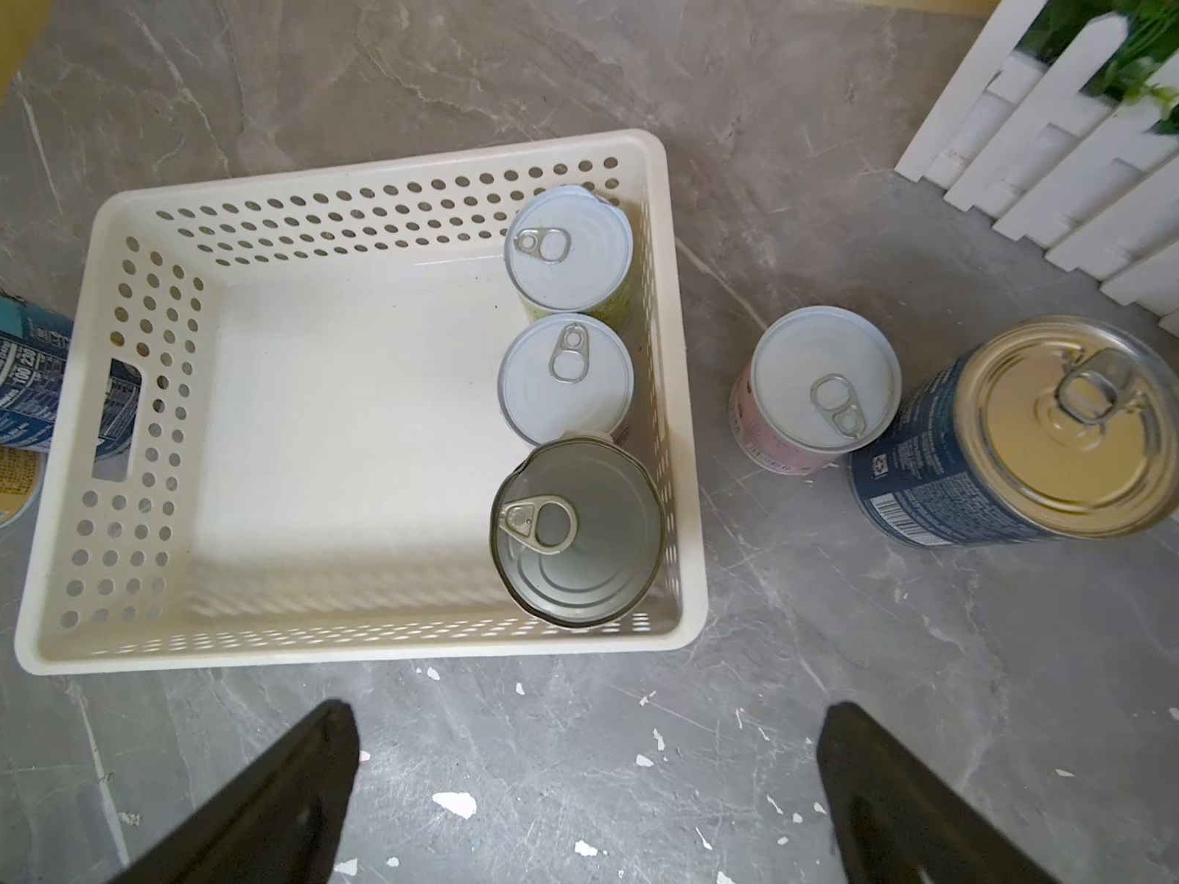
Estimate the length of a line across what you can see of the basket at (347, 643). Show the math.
Actual span ≈ 34.5 cm
Edge pixels: (58, 414), (688, 388)
Apparent span = √((688 − 58)² + (414 − 388)²) = 631 px
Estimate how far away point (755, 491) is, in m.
0.31
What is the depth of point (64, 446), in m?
0.27
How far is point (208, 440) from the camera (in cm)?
34.8
